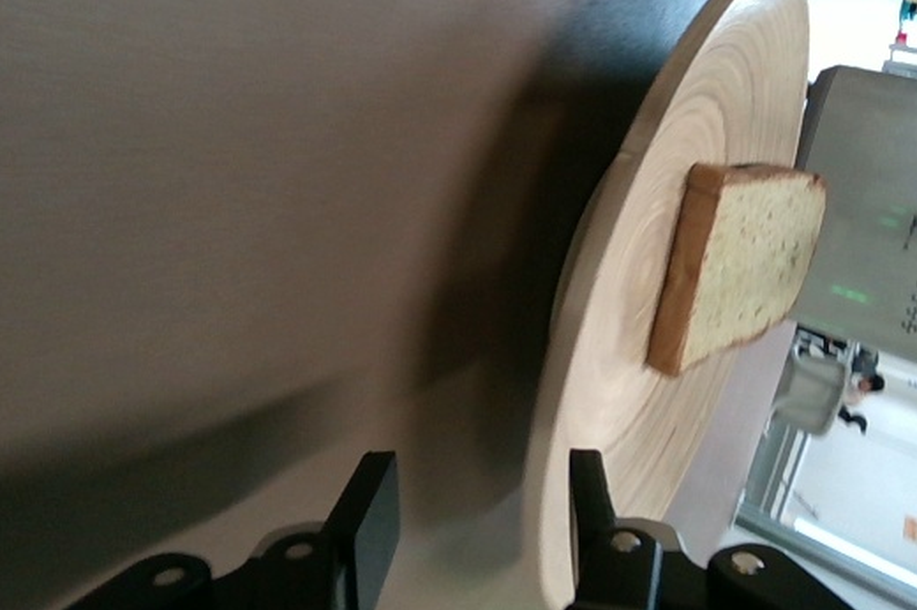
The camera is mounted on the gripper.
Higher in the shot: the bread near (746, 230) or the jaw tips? The bread near (746, 230)
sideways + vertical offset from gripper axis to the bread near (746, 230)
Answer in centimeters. 12.1 cm right; 4.6 cm up
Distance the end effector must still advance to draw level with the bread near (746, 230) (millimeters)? Approximately 187 mm
